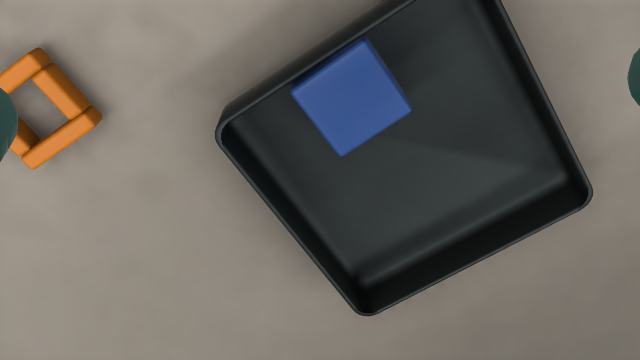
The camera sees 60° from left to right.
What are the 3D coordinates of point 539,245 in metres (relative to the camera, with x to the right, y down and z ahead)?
(0.128, 0.038, 0.327)

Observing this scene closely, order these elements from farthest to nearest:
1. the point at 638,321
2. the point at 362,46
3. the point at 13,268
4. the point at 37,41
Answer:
the point at 638,321, the point at 13,268, the point at 37,41, the point at 362,46

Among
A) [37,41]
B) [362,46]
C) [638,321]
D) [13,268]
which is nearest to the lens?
[362,46]

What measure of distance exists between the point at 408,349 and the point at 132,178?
20.3 cm

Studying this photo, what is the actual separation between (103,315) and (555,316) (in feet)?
0.92

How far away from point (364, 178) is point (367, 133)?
49 millimetres

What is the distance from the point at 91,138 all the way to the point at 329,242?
13.9 centimetres

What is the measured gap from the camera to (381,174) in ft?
0.98

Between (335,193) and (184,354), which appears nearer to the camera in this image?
(335,193)

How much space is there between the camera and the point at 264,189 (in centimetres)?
27.9

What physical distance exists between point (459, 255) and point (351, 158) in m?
0.08

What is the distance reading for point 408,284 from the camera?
1.026 feet

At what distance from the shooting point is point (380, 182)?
0.30 metres

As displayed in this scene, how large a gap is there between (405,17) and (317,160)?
0.08 meters

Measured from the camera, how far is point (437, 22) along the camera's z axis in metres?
0.26

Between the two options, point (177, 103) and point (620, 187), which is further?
point (620, 187)

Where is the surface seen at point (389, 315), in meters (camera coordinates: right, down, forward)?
(0.043, 0.084, 0.349)

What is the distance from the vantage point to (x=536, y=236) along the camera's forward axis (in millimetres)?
324

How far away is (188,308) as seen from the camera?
0.34m

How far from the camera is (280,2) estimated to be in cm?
26.0

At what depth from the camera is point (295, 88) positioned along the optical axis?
0.24 metres

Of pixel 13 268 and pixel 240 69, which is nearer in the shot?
pixel 240 69

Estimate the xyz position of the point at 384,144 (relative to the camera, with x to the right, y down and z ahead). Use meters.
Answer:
(0.033, -0.018, 0.291)
